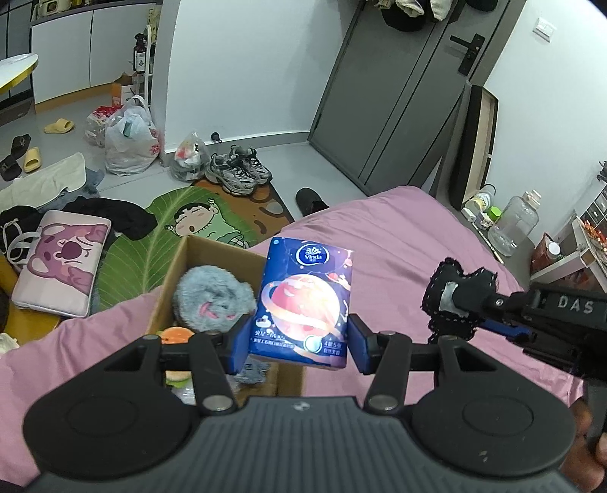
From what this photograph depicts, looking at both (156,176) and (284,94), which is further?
(284,94)

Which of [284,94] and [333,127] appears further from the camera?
[333,127]

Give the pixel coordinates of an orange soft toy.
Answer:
(176, 336)

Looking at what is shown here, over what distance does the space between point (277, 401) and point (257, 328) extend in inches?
2.65

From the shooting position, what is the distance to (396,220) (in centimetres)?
57.2

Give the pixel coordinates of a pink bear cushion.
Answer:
(61, 262)

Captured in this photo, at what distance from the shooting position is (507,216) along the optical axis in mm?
671

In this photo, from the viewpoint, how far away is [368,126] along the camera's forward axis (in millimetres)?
1319

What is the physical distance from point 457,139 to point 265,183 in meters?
0.837

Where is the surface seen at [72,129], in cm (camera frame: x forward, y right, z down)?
(112.9, -133.1, -72.3)

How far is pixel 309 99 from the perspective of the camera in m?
1.412

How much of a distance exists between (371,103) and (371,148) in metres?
0.236

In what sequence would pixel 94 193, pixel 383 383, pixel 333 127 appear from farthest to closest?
pixel 333 127 → pixel 94 193 → pixel 383 383

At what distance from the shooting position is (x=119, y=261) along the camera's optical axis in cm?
79.1

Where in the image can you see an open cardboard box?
[178, 273]

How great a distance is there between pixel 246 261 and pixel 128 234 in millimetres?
778

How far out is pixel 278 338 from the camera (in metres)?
0.124

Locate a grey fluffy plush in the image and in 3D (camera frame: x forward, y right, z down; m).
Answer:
[213, 296], at (0.289, -0.092, 0.046)

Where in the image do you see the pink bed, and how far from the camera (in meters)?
(398, 235), 0.544 meters

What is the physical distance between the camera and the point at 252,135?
54.18 inches

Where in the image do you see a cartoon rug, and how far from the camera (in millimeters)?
[182, 224], 982 millimeters

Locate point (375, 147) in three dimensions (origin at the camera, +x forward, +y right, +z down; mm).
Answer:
(1338, 382, -539)

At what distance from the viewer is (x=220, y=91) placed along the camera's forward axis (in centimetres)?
105.7
